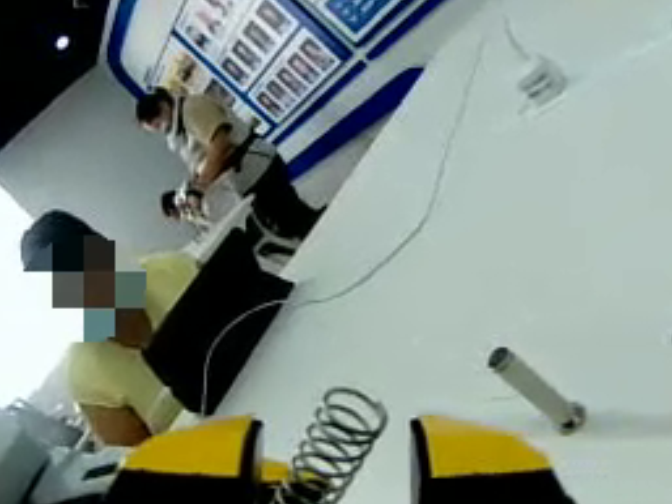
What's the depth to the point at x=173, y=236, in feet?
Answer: 15.6 feet
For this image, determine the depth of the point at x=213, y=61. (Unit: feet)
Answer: 12.2 feet
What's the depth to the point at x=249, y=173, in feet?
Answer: 8.5 feet
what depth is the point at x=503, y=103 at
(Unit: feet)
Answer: 2.0 feet
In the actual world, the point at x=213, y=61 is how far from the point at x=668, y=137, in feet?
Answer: 12.5 feet
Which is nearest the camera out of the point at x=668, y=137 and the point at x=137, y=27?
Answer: the point at x=668, y=137
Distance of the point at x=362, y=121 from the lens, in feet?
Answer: 11.4 feet
